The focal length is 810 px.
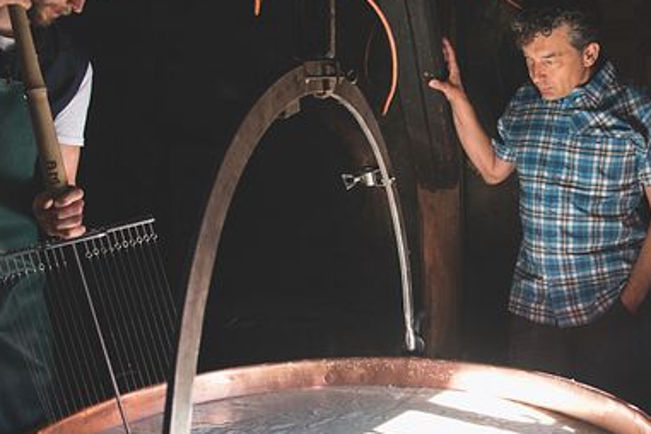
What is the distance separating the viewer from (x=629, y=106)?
3030 millimetres

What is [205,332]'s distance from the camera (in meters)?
5.21

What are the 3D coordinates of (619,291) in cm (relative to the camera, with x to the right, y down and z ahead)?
(117, 30, 311)

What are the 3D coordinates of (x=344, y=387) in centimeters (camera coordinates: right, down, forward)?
(7, 57, 271)

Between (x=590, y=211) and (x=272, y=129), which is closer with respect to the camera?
(x=590, y=211)

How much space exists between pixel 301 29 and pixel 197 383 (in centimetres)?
130

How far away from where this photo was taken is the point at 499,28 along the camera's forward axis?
153 inches

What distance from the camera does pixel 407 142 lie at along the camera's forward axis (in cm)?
403

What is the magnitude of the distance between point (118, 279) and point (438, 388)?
96.4 inches

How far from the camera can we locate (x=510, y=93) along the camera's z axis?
12.9 ft

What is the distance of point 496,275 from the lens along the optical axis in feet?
13.4

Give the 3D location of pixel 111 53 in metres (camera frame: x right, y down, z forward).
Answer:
(-1.27, -0.98, 5.15)

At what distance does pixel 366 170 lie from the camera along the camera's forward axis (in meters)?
2.26

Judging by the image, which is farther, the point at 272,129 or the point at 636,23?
the point at 272,129

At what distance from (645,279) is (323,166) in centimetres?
214

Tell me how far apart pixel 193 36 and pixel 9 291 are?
2.62 meters

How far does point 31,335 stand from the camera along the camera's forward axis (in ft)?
8.70

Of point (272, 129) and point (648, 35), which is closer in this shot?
point (648, 35)

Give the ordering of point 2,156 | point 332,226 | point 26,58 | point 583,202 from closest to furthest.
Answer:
point 26,58
point 2,156
point 583,202
point 332,226

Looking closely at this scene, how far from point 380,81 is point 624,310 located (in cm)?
176

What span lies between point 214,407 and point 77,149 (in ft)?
3.26

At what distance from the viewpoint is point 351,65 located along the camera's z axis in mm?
4178

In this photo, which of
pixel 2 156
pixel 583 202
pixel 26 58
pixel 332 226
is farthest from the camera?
pixel 332 226
